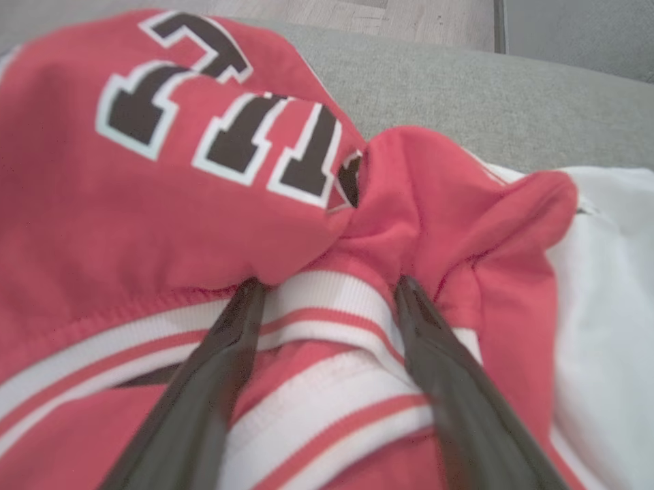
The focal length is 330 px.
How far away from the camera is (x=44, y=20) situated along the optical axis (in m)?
0.851

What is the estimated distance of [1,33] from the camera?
2.707ft

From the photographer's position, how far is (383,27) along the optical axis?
0.860 m

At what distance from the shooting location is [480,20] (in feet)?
2.950

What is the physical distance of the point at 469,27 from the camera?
880mm

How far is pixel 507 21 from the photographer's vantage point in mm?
625

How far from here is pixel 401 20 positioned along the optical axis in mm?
888

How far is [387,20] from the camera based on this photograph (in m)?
0.887
